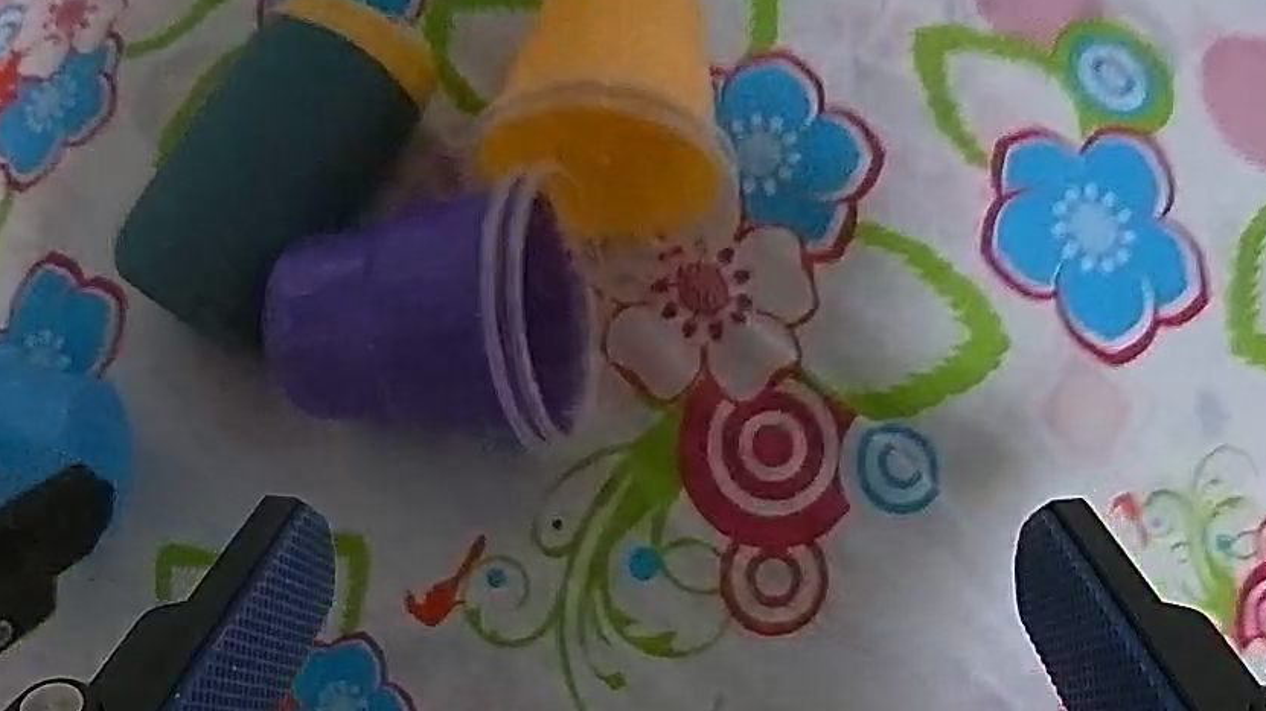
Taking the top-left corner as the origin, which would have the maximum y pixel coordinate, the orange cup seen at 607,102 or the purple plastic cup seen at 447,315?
The purple plastic cup
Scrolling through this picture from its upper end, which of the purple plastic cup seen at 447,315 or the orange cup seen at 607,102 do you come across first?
The orange cup
